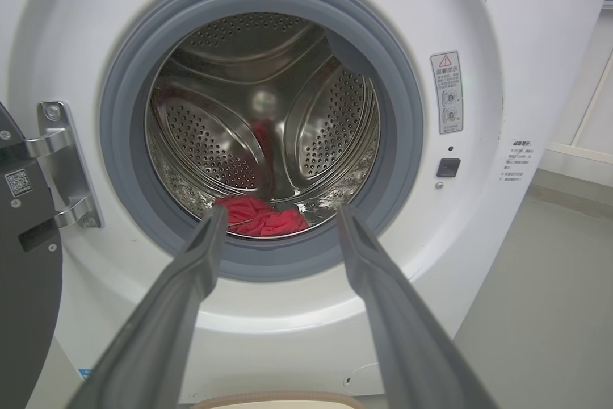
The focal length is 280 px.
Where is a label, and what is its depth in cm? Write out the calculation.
Position in the image: (444, 61)
Endpoints: (444, 53), (453, 132)
Size in pixels = √((453 - 444)² + (132 - 53)²) = 80 px
Actual size ≈ 8.0 cm
Depth = focal length · actual size / size in pixels = 280 · 8.0 / 80 = 28.0 cm
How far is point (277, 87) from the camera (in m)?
0.654
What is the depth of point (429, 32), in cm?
25.0
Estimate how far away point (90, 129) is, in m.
0.272
